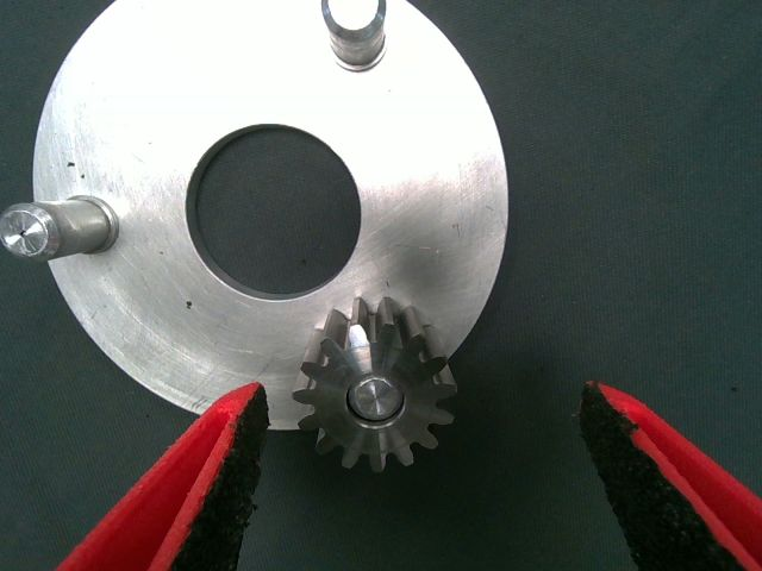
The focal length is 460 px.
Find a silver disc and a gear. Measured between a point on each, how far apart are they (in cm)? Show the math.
Silver disc: at (164, 77), depth: about 12.4 cm
Gear: at (374, 377), depth: about 10.8 cm
Gap across the image: about 9.7 cm
Depth gap = 12.4 - 10.8 = 1.6 cm
Straight-line distance = sqrt(gap across the image^2 + depth gap^2) = sqrt(9.7^2 + 1.6^2) = 9.8 cm
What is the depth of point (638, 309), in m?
0.149
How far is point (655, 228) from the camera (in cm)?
14.3
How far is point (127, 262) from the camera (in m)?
0.134
